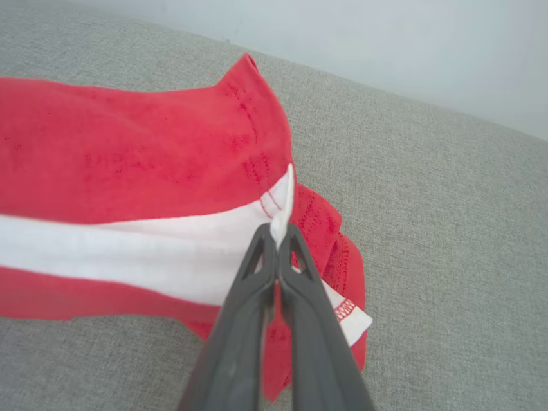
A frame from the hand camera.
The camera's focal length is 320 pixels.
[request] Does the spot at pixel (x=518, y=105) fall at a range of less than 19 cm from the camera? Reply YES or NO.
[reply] NO.
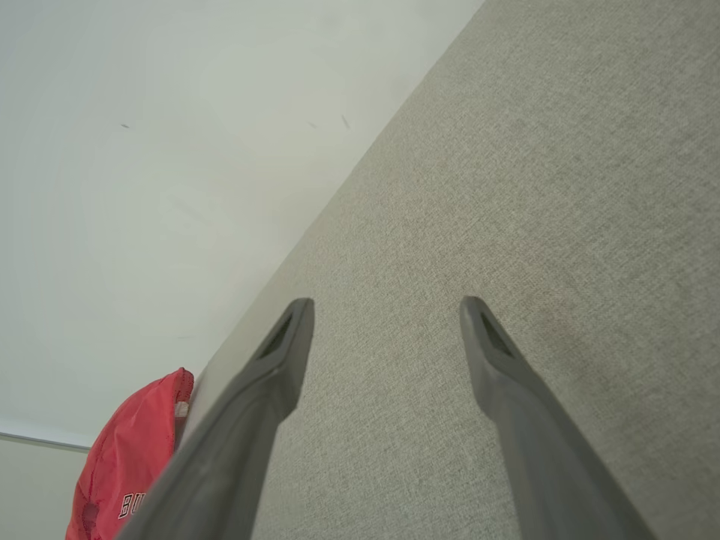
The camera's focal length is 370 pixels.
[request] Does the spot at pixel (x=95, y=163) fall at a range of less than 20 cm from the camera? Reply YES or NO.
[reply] NO.
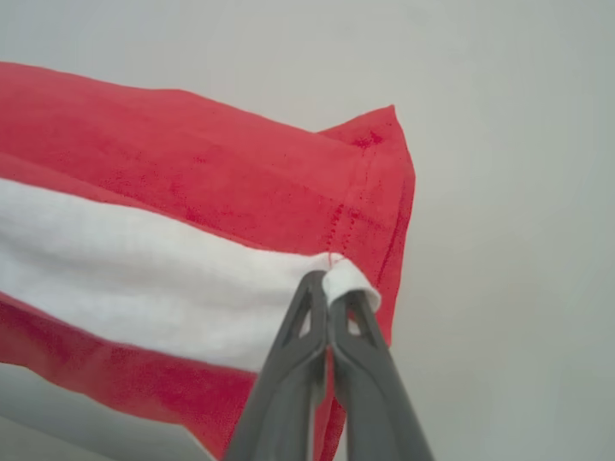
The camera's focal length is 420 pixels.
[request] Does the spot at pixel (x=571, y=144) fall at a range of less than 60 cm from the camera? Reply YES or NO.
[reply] YES.
